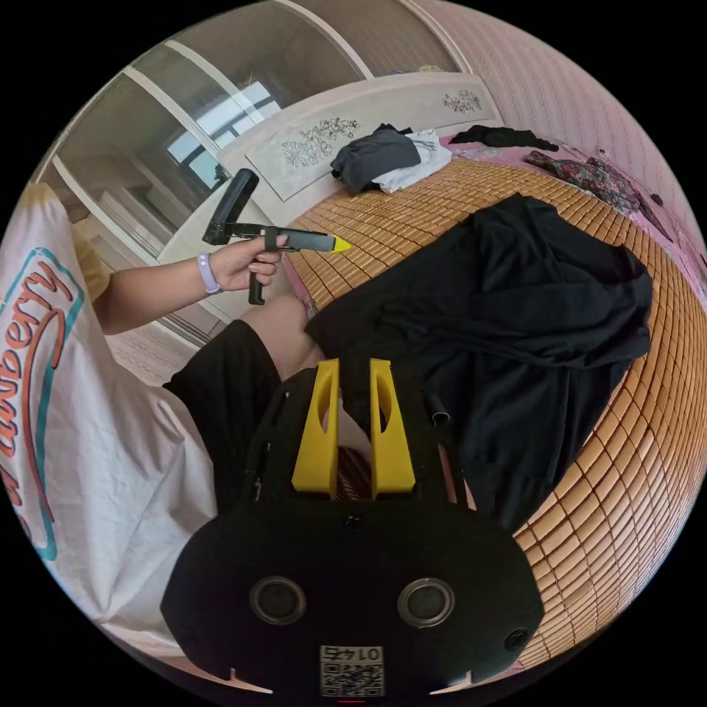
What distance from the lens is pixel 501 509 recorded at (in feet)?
0.494

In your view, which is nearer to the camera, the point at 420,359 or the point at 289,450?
the point at 289,450

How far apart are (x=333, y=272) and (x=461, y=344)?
357 millimetres

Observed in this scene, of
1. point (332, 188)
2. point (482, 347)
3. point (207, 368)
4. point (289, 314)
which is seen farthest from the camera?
point (332, 188)

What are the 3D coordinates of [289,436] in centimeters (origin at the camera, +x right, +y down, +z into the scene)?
(-2.3, 2.9, 7.3)

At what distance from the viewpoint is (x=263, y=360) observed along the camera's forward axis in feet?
1.270

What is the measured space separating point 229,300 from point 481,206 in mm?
1489

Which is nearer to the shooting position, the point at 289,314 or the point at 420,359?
the point at 420,359

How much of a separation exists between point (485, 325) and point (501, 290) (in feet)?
0.223

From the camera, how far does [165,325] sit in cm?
109.1

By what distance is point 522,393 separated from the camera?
0.622 ft

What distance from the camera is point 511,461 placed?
0.168m

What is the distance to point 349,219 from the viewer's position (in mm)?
626

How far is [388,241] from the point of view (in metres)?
0.449

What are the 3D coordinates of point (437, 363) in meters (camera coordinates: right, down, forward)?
(0.115, 0.005, 0.262)

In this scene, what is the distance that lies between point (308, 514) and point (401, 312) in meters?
0.313

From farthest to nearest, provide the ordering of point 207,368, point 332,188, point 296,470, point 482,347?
point 332,188
point 207,368
point 482,347
point 296,470

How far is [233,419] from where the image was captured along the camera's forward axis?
305 mm

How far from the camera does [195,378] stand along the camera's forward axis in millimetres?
318

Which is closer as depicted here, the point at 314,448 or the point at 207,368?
the point at 314,448

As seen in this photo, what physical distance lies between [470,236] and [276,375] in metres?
0.471

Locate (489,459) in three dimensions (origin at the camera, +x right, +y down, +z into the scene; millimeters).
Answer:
(152, 110, 182)

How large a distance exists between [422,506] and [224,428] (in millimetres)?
332
